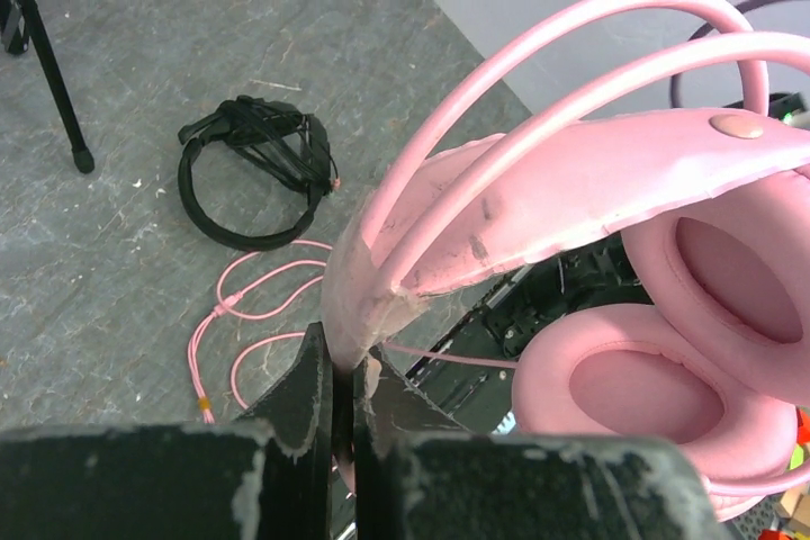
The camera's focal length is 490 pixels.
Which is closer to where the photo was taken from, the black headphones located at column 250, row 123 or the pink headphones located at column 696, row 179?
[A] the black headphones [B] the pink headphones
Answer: B
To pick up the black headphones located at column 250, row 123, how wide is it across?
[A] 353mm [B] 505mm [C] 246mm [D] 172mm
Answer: D
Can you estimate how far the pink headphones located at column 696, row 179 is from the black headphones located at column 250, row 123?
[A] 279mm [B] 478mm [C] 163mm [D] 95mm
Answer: B
